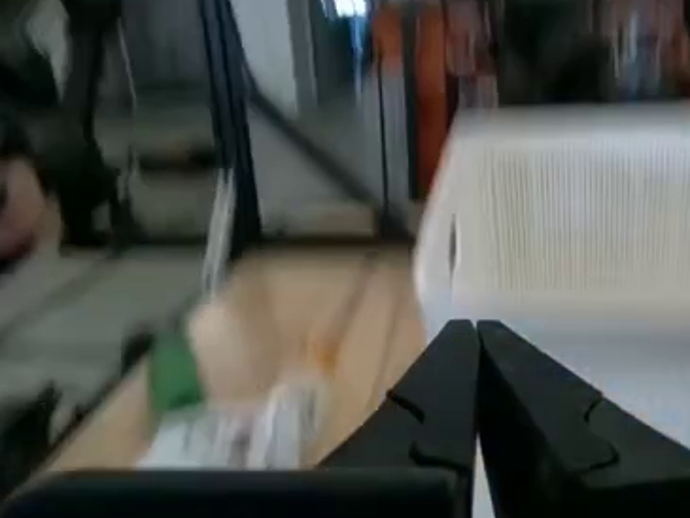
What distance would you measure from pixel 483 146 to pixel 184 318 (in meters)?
0.40

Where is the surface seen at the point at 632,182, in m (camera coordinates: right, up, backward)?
(0.193, 0.051, -0.391)

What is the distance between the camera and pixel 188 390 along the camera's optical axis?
48.0 cm

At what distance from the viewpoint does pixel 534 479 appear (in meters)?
0.07

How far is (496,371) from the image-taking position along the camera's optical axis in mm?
82

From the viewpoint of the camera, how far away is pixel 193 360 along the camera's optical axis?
1.711ft

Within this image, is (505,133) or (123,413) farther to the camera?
(123,413)

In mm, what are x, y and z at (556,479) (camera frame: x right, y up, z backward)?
(22, -22, -61)

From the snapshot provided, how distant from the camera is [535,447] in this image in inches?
2.64

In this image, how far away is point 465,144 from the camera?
15.61 inches

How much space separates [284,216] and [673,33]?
69.02 inches

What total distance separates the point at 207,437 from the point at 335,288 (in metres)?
0.31

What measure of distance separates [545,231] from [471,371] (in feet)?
1.16

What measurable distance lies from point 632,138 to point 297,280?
1.432 ft

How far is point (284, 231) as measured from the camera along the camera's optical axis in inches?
33.53

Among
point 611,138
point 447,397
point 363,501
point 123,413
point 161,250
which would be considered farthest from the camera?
point 161,250

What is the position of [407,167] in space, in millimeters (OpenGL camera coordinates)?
(289, 416, -2750)

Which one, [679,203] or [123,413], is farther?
[123,413]

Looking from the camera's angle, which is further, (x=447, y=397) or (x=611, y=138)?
(x=611, y=138)

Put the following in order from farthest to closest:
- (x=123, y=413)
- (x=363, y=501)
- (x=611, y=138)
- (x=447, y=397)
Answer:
(x=123, y=413)
(x=611, y=138)
(x=447, y=397)
(x=363, y=501)

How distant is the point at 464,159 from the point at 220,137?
46.3cm

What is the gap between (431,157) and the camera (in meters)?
2.66

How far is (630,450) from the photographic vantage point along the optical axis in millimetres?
59
